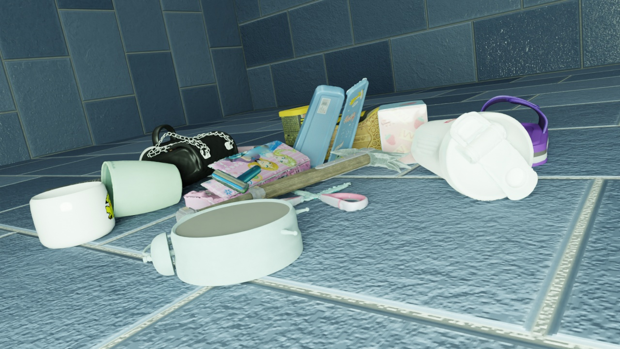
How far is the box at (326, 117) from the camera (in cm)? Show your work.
Opposite edges: (366, 78), (311, 166)
Actual size parallel to the image plane: about 19.3 cm
Size in pixels = sqrt((366 - 311)^2 + (166 - 78)^2) = 104 px
Focal length: about 440 px
Distance from the camera = focal length * actual size / size in pixels = 440 * 19.3 / 104 = 81.7 cm
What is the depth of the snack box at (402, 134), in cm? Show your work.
Opposite edges: (405, 101), (405, 163)
Actual size parallel to the image plane: about 10.4 cm
Size in pixels = 163 - 101 = 62 px
Distance from the camera = focal length * actual size / size in pixels = 440 * 10.4 / 62 = 73.8 cm
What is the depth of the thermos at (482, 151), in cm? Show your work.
Opposite edges: (411, 154), (533, 154)
Actual size parallel to the image plane: about 15.0 cm
Size in pixels = 533 - 411 = 122 px
Distance from the camera = focal length * actual size / size in pixels = 440 * 15.0 / 122 = 54.1 cm
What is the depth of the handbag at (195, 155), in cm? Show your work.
Opposite edges: (141, 153), (237, 153)
Actual size parallel to the image plane: about 17.8 cm
Size in pixels = 237 - 141 = 96 px
Distance from the camera = focal length * actual size / size in pixels = 440 * 17.8 / 96 = 81.6 cm
